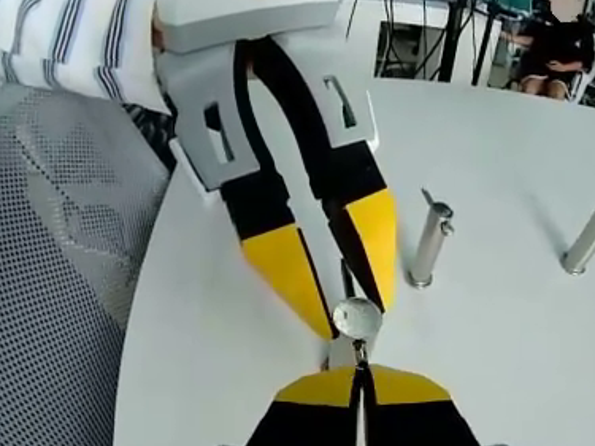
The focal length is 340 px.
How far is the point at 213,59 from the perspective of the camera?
0.400 feet

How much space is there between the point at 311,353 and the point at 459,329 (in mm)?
92

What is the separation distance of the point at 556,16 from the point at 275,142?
2157 mm

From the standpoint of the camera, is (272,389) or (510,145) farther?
(510,145)

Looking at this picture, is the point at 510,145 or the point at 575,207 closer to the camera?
the point at 575,207

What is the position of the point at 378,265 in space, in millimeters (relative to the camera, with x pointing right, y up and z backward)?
(31, -17, -126)

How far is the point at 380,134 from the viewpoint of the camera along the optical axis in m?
0.36

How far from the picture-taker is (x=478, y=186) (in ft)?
0.94

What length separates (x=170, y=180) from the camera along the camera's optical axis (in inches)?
12.39

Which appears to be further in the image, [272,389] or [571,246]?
[571,246]

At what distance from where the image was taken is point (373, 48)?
1.69m

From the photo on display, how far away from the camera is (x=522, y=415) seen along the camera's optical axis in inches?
5.31

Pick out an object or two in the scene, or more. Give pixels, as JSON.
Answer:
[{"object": "thin cotter pin", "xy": [360, 351]}]

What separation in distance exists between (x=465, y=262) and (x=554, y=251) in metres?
0.09

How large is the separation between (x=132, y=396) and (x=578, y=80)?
2515 mm

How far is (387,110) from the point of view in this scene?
15.85 inches

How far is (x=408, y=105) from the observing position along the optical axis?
0.42m

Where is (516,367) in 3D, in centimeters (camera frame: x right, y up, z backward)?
(12.8, -8.9, -15.7)
